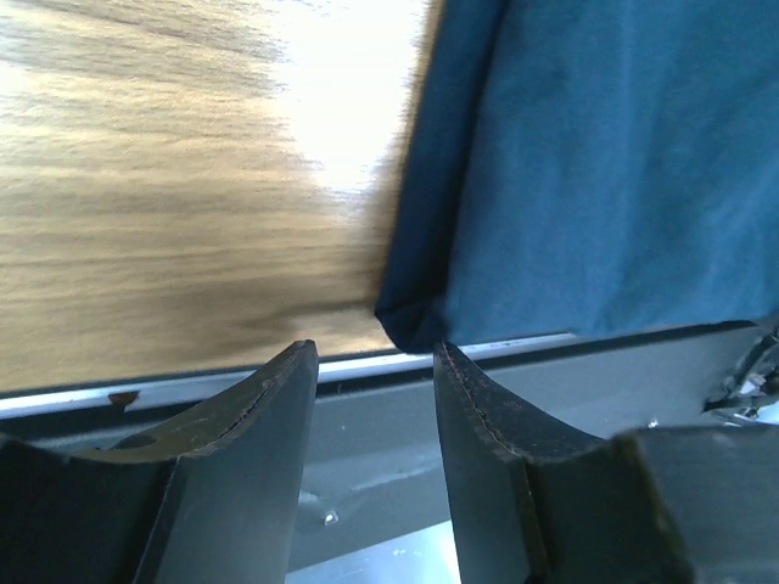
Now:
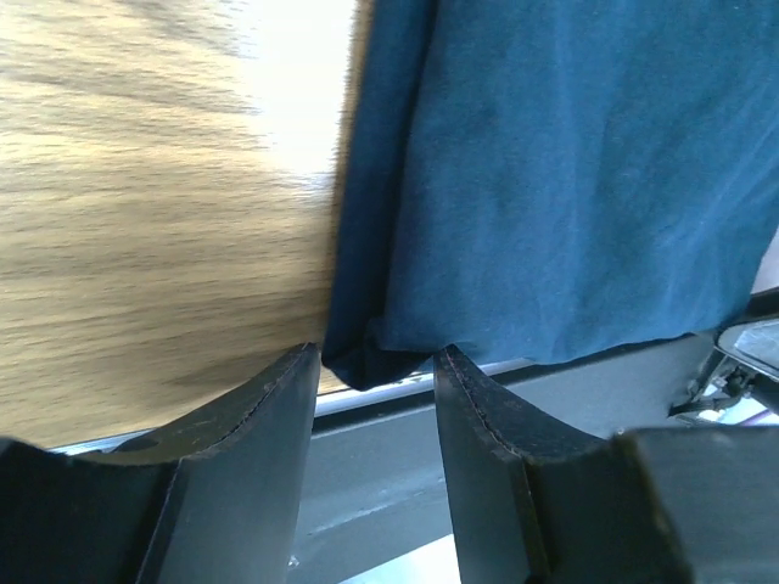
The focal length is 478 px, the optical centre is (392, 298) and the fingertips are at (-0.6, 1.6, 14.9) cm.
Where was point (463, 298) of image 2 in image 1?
[520, 257]
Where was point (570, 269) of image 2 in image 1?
[617, 242]
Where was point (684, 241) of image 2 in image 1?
[730, 220]
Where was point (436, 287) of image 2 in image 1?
[498, 242]
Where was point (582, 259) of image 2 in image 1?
[629, 234]
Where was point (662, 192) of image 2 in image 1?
[712, 169]
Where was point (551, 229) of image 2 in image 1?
[605, 199]
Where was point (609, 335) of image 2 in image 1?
[650, 312]
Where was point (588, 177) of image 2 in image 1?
[640, 151]
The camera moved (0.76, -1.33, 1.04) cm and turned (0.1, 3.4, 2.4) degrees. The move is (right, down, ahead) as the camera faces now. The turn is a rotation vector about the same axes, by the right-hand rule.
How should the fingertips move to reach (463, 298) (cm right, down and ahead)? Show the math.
Match in image 1: (520, 257)
Lens distortion: small
With the camera's turn undone = (520, 257) rotated by (-0.1, -3.4, -2.4) degrees = (488, 254)
Disparity in y = 254 − 298 = -44 px
Pixels from centre = 254 − 298 = -44 px
Depth = (focal length × move down − pixels from centre × move ahead) / disparity = (478 × (-1.33) − (-44) × 1.04) / (-44) = (-635.74 − (-45.76)) / (-44) = -589.98 / (-44) = 13.4 cm
Right of the camera = (x − centre x) × depth / focal length = (463 − 392) × 13.4 / 478 = 2.0 cm
Down from the camera = (y − centre y) × depth / focal length = (298 − 298) × 13.4 / 478 = 0.0 cm
From the fingertips = (right, down, depth) − fingertips = (2.0, 0.0, 13.4) − (-0.6, 1.6, 14.9) = (2.6, -1.6, -1.5) cm
Is that point where the fingertips would close? no
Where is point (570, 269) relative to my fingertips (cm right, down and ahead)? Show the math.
Match in image 1: (617, 242)
Lens distortion: small
With the camera's turn undone = (617, 242) rotated by (-0.1, -3.4, -2.4) degrees = (581, 236)
Disparity in y = 236 − 269 = -33 px
Pixels from centre = 236 − 298 = -62 px
Depth = (focal length × move down − pixels from centre × move ahead) / disparity = (478 × (-1.33) − (-62) × 1.04) / (-33) = (-635.74 − (-64.48)) / (-33) = -571.26 / (-33) = 17.3 cm
Right of the camera = (x − centre x) × depth / focal length = (570 − 392) × 17.3 / 478 = 6.4 cm
Down from the camera = (y − centre y) × depth / focal length = (269 − 298) × 17.3 / 478 = -1.0 cm
From the fingertips = (right, down, depth) − fingertips = (6.4, -1.0, 17.3) − (-0.6, 1.6, 14.9) = (7.0, -2.6, 2.4) cm
Is that point where the fingertips would close? no
